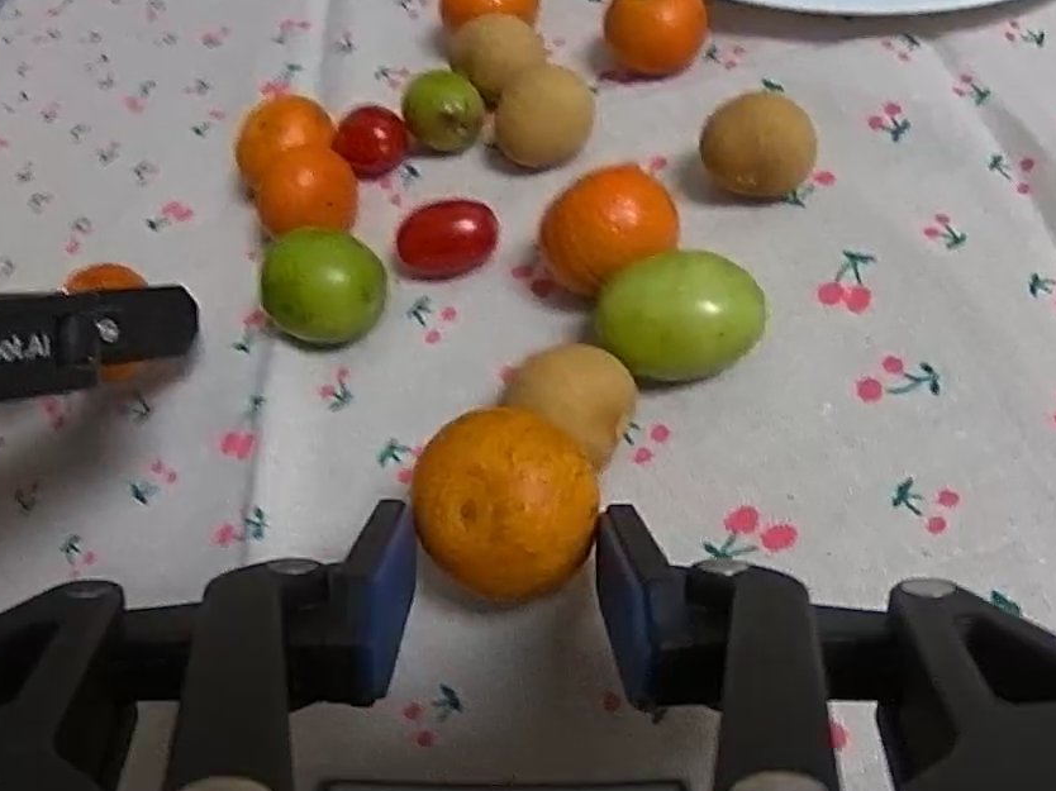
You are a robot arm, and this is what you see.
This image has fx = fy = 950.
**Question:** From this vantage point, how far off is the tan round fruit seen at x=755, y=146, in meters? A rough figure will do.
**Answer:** 0.22 m

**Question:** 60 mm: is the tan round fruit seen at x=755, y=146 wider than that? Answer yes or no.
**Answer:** No

